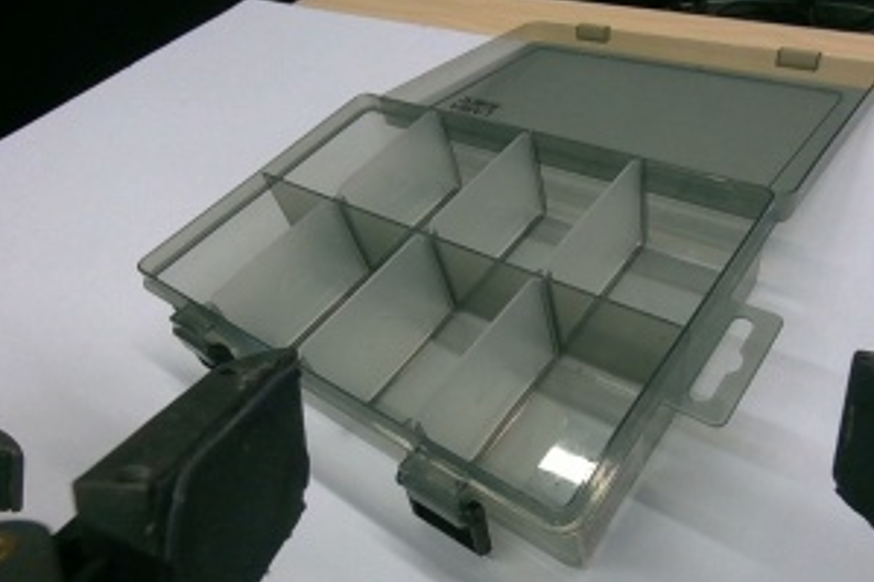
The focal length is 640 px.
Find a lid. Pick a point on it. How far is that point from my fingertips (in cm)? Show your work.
Where the fingertips would meet: at (563, 375), depth ≈ 11.2 cm
Lid: at (741, 112), depth ≈ 29.4 cm
Ahead = object depth - fingertip depth = 29.4 - 11.2 = 18.2 cm
Right of the fingertips ≈ 9.7 cm
Down from the fingertips ≈ -11.1 cm
Total distance = √(ahead² + right² + down²) = √(18.2² + 9.7² + (-11.1)²) = 23.4 cm
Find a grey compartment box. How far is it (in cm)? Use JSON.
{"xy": [568, 156], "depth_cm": 24.7}
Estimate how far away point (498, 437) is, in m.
0.210
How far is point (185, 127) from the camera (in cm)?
39.8
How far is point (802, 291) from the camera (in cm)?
22.8
